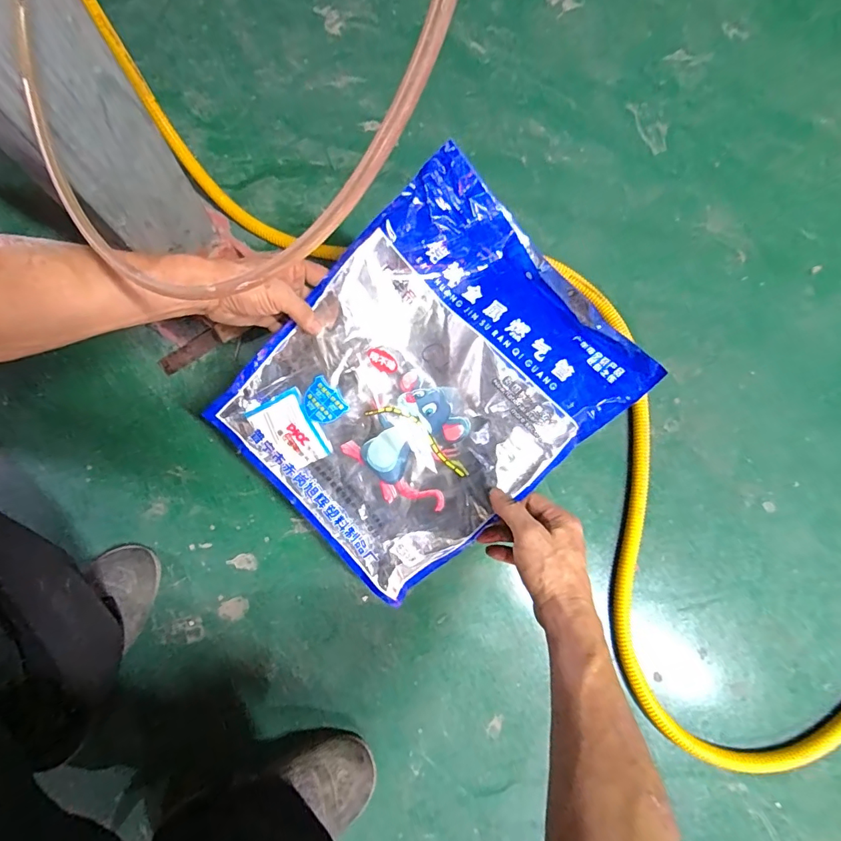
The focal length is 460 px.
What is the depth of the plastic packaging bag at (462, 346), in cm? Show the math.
Endpoints: (296, 509), (552, 265)
Actual span ≈ 34.5 cm
Span in pixels = √((552 - 296)² + (509 - 265)²) = 354 px
Depth = focal length × actual span / span in pixels = 460 × 34.5 / 354 = 44.8 cm
